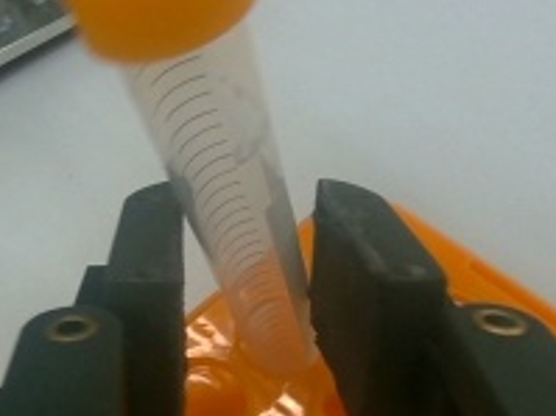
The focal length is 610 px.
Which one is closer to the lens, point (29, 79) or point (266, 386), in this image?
point (266, 386)
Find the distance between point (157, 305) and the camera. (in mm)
75 mm
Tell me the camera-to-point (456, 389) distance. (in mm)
71 mm
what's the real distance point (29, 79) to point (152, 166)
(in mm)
75 mm
